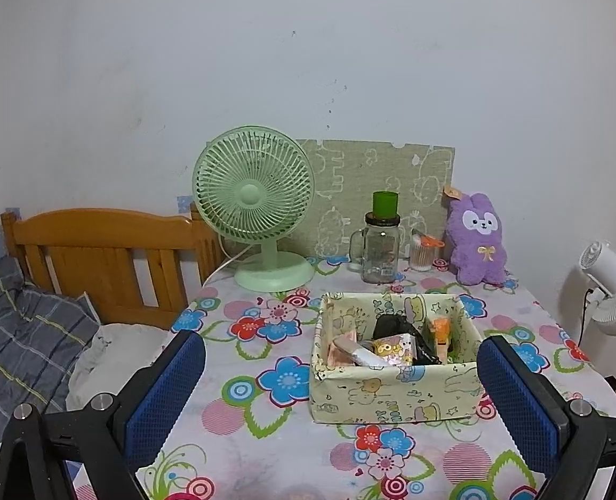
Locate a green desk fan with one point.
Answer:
(255, 207)

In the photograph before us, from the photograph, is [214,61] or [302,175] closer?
[302,175]

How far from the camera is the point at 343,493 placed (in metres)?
0.259

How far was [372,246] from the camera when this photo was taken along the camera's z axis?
0.654 m

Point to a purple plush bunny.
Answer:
[478, 240]

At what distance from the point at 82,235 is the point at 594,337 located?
1.801 m

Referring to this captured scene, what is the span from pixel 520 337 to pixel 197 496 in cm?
52.6

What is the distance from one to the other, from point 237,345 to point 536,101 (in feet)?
2.831

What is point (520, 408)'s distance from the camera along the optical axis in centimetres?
6.9

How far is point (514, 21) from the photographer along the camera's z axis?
53.8cm

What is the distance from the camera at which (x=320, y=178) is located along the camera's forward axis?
747 millimetres

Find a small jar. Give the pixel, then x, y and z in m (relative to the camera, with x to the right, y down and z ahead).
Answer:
(423, 255), at (0.257, 0.013, 0.705)

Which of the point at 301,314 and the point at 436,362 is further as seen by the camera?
the point at 301,314

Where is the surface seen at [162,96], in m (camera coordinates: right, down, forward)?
(-0.369, -0.375, 0.695)

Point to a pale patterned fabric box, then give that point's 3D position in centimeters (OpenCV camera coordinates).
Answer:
[391, 391], at (8.5, 14.8, 31.3)

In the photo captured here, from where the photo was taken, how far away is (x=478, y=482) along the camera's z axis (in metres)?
0.243

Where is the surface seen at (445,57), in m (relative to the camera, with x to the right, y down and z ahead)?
(0.304, -0.441, 0.608)

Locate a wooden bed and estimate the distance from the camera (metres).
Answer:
[106, 255], 0.841 metres

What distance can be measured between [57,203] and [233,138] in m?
0.754

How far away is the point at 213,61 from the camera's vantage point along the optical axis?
2.155 ft

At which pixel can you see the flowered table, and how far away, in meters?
(250,442), 0.324 meters

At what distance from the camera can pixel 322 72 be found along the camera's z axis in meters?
0.653
